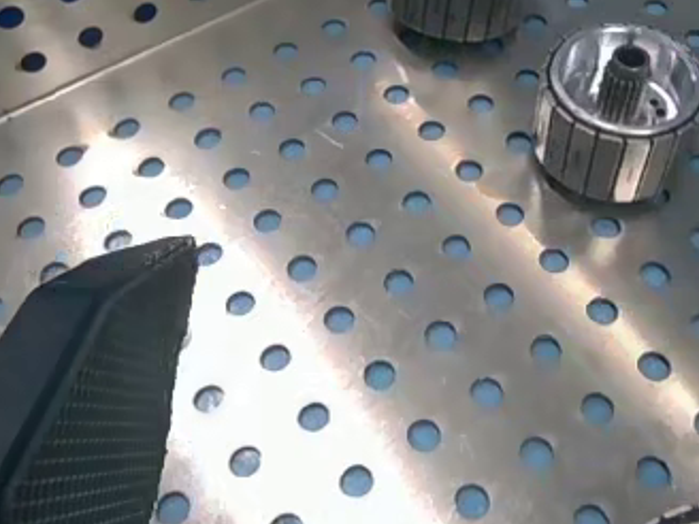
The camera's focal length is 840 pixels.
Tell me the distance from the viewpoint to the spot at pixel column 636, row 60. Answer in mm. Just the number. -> 197
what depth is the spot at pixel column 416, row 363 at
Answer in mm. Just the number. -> 193
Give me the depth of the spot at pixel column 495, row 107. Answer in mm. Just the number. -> 232
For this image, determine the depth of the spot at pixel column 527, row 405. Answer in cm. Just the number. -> 18.6
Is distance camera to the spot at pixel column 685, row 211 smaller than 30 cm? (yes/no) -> Yes
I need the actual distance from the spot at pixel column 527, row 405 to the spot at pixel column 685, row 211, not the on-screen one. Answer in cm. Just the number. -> 6.8
